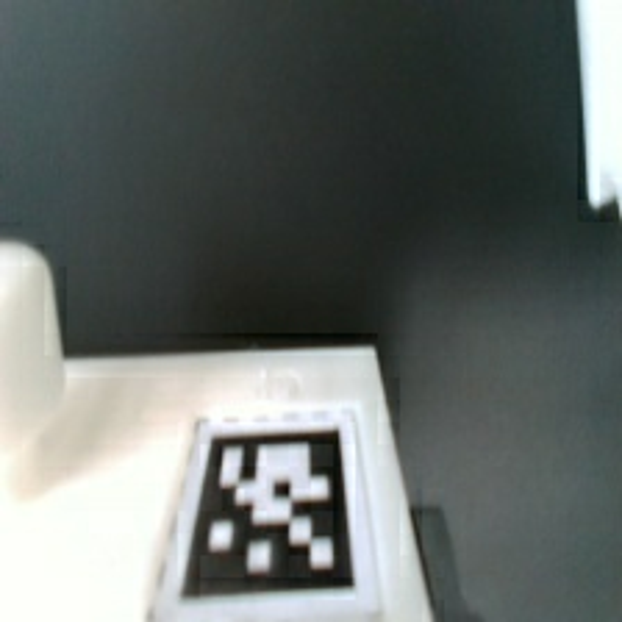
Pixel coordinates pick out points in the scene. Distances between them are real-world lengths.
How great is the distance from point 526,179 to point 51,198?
0.320 feet

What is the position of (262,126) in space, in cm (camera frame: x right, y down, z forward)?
(-1.1, -2.0, 8.8)

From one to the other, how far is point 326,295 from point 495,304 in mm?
37

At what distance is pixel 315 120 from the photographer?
0.289ft

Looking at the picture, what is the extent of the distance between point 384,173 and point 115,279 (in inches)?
2.28

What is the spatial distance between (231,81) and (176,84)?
11 mm

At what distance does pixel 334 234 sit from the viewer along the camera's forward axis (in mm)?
92

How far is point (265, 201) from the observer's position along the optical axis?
91 millimetres

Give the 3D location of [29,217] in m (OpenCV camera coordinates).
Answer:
(-0.059, -0.010, 0.090)

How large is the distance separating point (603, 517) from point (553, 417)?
2.2cm

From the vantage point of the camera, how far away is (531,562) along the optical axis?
0.356ft

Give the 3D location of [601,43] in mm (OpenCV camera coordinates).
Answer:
(56, -29, 86)

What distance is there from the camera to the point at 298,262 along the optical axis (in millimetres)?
93

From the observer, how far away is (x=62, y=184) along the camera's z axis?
0.089m

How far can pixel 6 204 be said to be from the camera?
0.090m

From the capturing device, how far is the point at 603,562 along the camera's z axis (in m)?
0.109

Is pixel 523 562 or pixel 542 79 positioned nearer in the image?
pixel 542 79

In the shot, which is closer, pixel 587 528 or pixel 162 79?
pixel 162 79

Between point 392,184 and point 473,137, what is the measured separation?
1.7 centimetres

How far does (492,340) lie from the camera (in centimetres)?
9.7
